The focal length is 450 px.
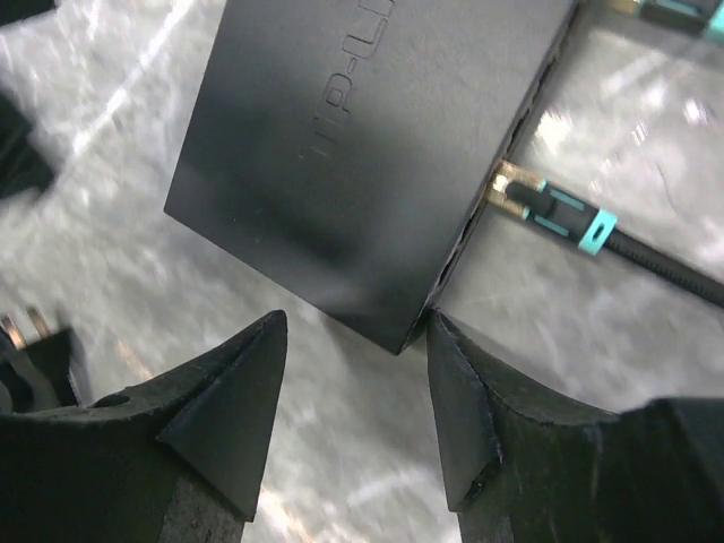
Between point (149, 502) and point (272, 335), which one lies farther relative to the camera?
point (272, 335)

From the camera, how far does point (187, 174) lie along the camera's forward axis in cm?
15.6

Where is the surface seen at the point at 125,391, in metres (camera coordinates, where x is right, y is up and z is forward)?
(-0.047, -0.024, 0.085)

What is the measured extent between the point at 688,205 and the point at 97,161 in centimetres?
23.2

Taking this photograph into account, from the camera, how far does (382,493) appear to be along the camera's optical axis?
16.6 cm

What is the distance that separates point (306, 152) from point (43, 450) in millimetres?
107

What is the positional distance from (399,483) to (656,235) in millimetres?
119

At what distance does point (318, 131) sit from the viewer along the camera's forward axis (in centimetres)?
13.4

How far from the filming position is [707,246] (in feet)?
0.392

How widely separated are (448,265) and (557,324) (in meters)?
0.039

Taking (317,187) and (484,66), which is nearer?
(484,66)

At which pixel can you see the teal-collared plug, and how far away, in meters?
[544, 209], 0.119 meters

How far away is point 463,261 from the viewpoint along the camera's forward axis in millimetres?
145

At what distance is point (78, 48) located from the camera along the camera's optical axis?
0.202 meters

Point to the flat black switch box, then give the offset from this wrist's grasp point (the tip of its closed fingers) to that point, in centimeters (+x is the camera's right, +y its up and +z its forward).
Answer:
(351, 158), offset (0.0, 5.1, -1.9)

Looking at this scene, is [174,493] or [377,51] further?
[377,51]

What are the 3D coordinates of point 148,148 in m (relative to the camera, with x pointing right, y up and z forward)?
(-0.097, 0.052, 0.192)

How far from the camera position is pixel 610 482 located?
0.041 meters

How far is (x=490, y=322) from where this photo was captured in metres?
0.144
